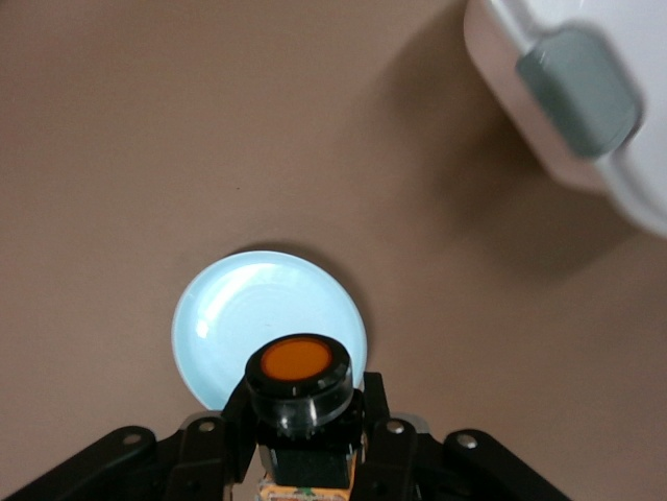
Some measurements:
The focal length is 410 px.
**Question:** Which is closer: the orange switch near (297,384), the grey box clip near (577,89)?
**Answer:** the orange switch

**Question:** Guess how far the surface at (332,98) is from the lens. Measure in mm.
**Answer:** ~353 millimeters

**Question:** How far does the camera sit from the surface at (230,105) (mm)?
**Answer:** ~360 millimeters

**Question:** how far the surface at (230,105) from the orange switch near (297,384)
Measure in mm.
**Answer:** ~307 millimeters

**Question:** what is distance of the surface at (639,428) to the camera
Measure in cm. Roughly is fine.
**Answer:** ~40 centimeters

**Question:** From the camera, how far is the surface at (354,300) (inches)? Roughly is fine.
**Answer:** ~15 inches

